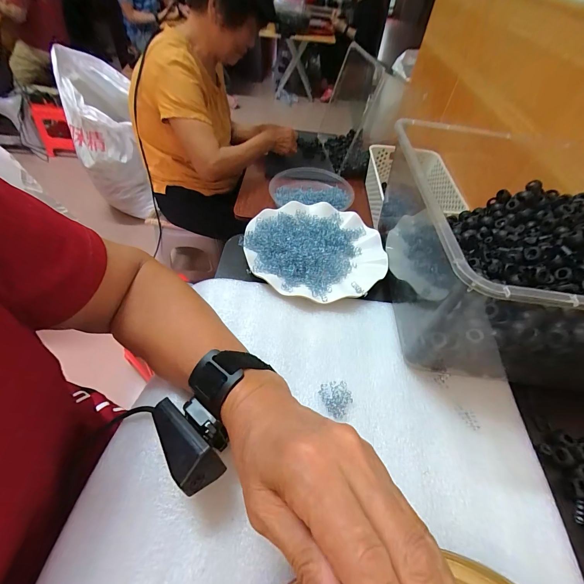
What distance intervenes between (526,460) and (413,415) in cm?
9.7

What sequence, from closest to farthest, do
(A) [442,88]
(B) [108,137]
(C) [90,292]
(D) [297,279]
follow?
(C) [90,292] → (D) [297,279] → (A) [442,88] → (B) [108,137]

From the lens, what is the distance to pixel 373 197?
1.014m

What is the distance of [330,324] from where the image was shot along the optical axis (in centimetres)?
34.2

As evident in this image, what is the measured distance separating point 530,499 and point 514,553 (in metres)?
0.045

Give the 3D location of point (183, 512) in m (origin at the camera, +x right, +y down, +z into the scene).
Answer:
(-0.080, 0.161, 0.222)

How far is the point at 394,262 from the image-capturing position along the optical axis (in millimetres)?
398

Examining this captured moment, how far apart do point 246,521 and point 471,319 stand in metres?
0.246

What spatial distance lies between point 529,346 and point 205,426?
0.269 metres

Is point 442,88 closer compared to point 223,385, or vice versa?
point 223,385

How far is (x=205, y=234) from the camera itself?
1087 millimetres

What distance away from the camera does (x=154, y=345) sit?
26.7 cm

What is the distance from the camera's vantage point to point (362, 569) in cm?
10.9

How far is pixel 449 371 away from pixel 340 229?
9.22 inches

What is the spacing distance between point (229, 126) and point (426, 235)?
87.7 centimetres

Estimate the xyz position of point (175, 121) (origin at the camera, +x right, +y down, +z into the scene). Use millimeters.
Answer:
(-305, -446, 792)

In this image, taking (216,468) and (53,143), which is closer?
(216,468)

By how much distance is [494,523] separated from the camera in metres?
0.233

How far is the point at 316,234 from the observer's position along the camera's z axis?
1.390 feet

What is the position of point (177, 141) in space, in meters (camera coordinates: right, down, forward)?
(-0.321, -0.422, 0.850)

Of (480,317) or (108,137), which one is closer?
(480,317)

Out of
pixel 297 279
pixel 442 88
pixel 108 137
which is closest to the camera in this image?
pixel 297 279

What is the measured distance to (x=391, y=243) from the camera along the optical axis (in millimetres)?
419
